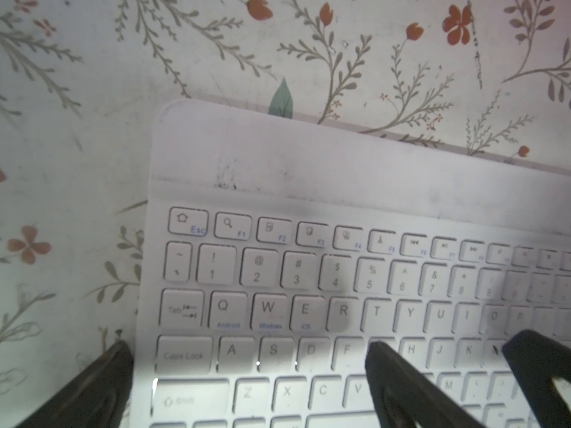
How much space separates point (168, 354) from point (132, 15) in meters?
0.107

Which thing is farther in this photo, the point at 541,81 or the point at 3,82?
the point at 541,81

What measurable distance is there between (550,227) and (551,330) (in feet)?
0.157

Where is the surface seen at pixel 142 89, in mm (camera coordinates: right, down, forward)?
(-48, -39, 78)

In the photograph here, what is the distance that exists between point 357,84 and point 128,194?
0.307ft

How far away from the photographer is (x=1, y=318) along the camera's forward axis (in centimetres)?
7.1

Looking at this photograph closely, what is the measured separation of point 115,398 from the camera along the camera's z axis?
7.6 centimetres

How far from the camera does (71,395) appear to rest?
0.061 meters

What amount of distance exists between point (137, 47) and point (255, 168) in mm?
54

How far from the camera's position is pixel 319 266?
9.8 centimetres

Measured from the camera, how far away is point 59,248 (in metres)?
0.074

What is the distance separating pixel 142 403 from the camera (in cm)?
8.1

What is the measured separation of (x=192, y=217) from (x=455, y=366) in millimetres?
134

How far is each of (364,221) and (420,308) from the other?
0.046m

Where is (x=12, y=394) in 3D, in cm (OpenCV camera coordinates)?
(-9.2, 5.8, 7.3)

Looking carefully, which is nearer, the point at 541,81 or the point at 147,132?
the point at 147,132

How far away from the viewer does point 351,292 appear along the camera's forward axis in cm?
10.2

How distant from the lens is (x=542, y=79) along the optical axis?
0.128 m

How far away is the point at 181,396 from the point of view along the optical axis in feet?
0.275

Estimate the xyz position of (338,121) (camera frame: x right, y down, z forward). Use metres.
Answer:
(0.020, -0.034, 0.100)

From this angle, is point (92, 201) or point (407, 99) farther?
point (407, 99)
